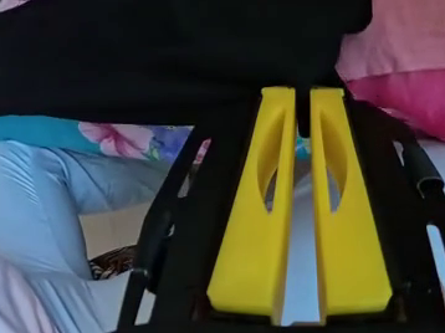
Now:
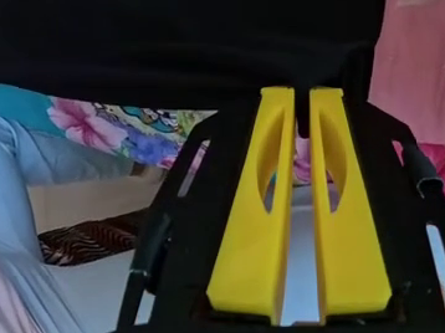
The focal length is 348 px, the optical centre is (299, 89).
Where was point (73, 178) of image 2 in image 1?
[129, 201]
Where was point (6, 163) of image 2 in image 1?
[55, 191]
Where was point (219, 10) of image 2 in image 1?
out of view
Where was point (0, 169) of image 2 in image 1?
[48, 197]
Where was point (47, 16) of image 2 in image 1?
[62, 33]
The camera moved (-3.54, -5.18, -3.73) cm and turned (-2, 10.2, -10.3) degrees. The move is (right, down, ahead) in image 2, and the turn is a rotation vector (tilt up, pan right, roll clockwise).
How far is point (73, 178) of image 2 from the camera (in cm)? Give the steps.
In image 1: (129, 201)
Lens distortion: too large to triangulate
Depth by eye ≈ 70.0 cm
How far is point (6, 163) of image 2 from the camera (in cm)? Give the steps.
In image 1: (55, 191)
Lens distortion: too large to triangulate
Depth by eye ≈ 46.7 cm
